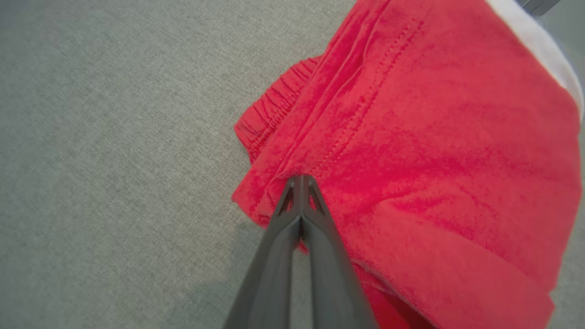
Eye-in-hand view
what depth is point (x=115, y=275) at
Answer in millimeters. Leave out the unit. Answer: 123
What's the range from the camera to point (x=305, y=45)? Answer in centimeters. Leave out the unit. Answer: 16.1
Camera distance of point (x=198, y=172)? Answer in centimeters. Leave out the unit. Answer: 13.4
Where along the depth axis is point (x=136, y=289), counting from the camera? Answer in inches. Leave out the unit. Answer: 4.8
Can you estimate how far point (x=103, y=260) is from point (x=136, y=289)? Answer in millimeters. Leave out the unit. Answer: 26
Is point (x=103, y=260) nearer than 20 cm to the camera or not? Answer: yes
